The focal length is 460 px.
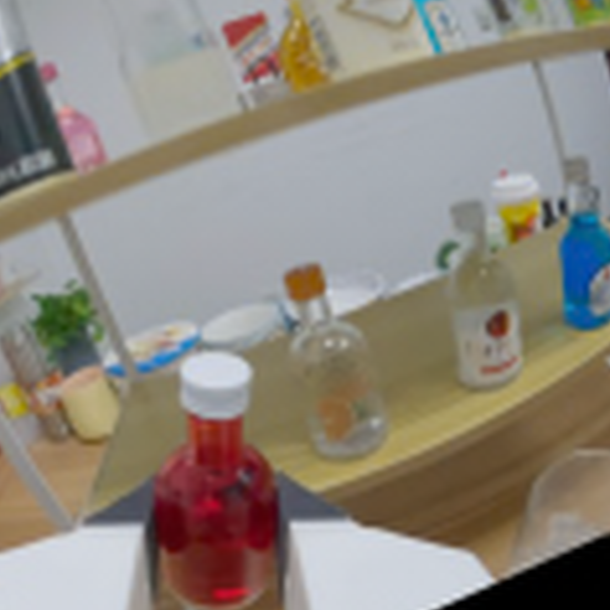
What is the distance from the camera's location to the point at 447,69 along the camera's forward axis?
156mm

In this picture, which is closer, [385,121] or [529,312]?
[529,312]

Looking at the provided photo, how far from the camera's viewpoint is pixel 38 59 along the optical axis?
156.3 centimetres

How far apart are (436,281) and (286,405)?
188 millimetres

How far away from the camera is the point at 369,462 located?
0.215 m

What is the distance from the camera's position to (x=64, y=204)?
0.145 meters

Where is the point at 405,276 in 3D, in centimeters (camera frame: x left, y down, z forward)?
(-50.3, -13.0, 219.6)

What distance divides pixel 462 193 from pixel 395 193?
37.9 cm

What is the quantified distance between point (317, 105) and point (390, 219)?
79.18 inches

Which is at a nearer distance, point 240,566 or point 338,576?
point 338,576

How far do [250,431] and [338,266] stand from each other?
1.872 meters

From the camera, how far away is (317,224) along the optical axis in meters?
2.036

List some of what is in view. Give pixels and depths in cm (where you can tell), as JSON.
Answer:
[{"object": "cork stopper", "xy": [302, 281], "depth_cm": 19.9}, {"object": "wooden counter", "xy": [478, 457], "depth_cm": 38.9}, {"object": "empty clear drinking glass", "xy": [576, 504]}, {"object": "white cap", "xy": [214, 385]}, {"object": "red label", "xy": [488, 307], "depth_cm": 21.3}, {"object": "blue bottle", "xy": [586, 271], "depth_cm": 22.6}]

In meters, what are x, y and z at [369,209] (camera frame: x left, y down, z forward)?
(-0.311, -0.434, 2.062)

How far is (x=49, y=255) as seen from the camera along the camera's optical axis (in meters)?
1.830

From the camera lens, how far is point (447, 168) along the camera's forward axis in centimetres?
207.8

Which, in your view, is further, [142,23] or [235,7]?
[235,7]

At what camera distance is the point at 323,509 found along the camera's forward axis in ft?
0.357
